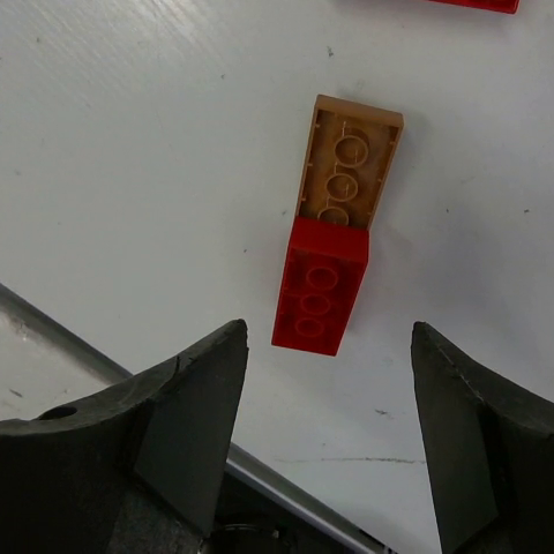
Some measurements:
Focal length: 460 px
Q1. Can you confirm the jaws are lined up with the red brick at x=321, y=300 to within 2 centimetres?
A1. no

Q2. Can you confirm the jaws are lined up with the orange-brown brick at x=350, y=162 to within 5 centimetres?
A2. yes

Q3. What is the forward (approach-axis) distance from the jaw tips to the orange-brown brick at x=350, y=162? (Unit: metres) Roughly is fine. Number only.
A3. 0.06

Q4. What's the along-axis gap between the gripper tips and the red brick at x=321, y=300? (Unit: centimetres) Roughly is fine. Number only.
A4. 3

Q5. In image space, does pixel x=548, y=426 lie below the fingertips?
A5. yes

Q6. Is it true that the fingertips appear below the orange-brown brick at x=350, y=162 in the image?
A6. yes

